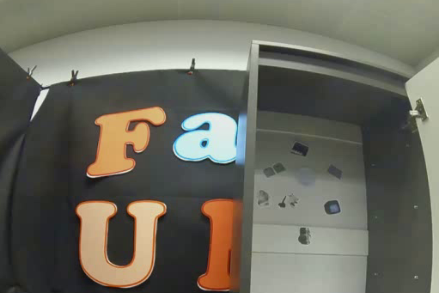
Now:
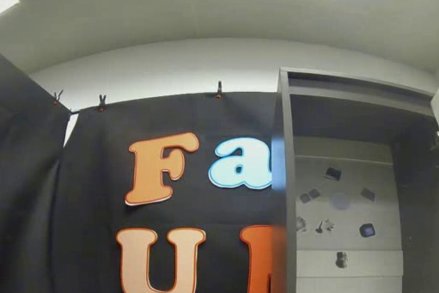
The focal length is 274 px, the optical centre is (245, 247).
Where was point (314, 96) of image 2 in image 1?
[284, 68]
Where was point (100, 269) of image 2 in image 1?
[58, 243]
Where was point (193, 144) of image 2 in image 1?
[160, 118]
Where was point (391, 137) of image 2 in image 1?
[362, 116]
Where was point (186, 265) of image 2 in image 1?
[145, 238]
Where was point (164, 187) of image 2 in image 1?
[127, 160]
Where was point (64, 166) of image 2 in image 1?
[30, 138]
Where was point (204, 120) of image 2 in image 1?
[174, 95]
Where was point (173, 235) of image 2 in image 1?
[133, 208]
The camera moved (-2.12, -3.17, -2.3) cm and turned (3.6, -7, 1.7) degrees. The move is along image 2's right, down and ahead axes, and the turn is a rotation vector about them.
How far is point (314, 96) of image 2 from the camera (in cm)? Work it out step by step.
Same point in image 1: (284, 68)
Lens distortion: too large to triangulate
Depth by eye ≈ 46.9 cm
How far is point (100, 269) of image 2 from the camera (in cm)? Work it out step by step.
Same point in image 1: (58, 243)
Lens distortion: too large to triangulate
Depth by eye ≈ 90.0 cm
